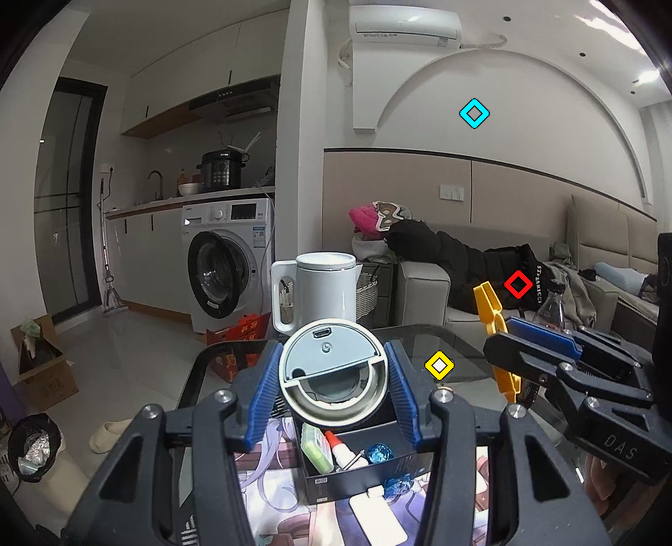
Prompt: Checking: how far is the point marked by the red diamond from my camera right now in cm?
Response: 106.8 cm

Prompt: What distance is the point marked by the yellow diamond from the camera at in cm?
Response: 48.4 cm

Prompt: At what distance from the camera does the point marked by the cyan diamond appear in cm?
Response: 138.1 cm

